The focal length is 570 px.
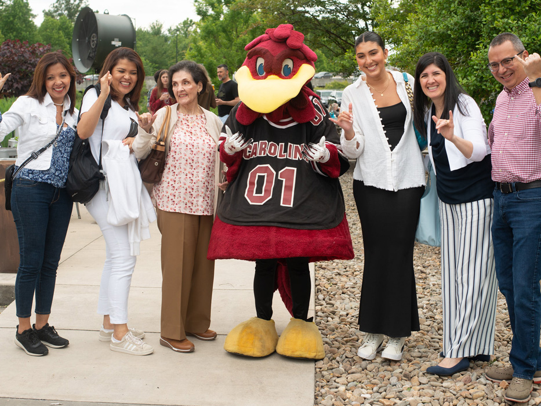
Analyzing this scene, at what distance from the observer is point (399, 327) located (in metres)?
3.58

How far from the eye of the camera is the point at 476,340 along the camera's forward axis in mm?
3471

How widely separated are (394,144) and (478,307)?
1095 mm

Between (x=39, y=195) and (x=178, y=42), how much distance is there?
68863 millimetres

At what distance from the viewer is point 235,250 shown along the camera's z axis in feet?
11.1

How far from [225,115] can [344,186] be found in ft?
9.05

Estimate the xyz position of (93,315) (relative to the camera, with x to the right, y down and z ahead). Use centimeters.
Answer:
(-136, 87, 436)

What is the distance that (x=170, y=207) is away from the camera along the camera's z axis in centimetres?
365

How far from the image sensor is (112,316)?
3.73 m

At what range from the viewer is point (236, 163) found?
3483mm

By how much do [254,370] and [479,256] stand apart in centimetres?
152

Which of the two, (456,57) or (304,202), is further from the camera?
(456,57)

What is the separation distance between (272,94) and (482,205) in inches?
53.8

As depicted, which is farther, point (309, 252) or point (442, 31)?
point (442, 31)

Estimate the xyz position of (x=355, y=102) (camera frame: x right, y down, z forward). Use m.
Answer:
(0.53, -0.62, 3.54)

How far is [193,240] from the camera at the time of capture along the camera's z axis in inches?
147

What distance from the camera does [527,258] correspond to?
3015 millimetres

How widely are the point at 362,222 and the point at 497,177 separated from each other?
0.88 metres

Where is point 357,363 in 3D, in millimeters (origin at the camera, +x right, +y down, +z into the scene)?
(564, 1043, 3677)

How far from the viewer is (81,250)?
634 cm
